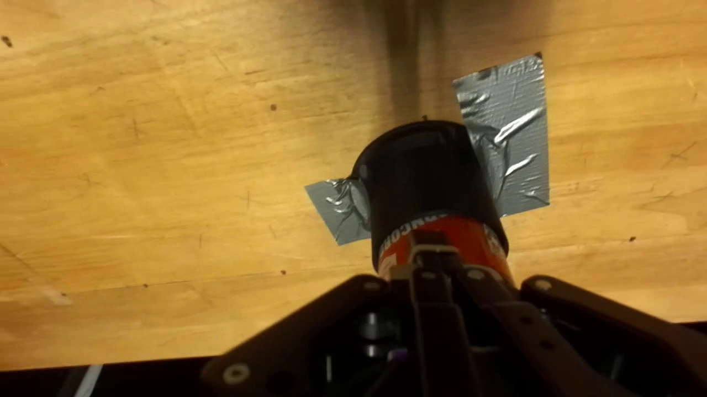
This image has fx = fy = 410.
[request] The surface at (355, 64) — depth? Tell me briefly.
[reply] Estimated at 22.8 centimeters.
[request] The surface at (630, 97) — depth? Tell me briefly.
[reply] Estimated at 24.2 centimeters.
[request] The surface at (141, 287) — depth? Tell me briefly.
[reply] Estimated at 38.9 centimeters.
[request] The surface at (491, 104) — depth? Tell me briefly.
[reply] Estimated at 24.5 centimeters.
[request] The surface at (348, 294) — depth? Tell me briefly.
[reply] Estimated at 11.2 centimeters.
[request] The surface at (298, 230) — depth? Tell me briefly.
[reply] Estimated at 32.9 centimeters.
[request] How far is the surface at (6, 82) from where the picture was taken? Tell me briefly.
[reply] Somewhere near 23.7 centimeters.
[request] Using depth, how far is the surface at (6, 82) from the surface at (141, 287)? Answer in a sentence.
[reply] The distance is about 21.5 centimeters.
